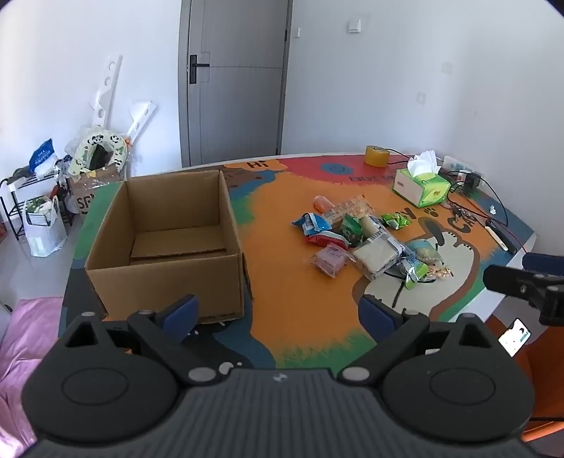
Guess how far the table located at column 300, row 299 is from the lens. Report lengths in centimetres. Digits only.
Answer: 32.3
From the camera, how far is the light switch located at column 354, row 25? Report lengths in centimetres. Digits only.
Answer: 108.0
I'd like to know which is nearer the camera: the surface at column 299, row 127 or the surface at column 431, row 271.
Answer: surface at column 431, row 271
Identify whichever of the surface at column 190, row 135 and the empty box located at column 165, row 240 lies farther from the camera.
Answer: surface at column 190, row 135
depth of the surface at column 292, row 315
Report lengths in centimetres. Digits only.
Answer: 30.2
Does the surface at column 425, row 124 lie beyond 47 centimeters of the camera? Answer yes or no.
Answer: Yes
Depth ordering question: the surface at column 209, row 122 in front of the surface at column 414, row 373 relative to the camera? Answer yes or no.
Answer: No
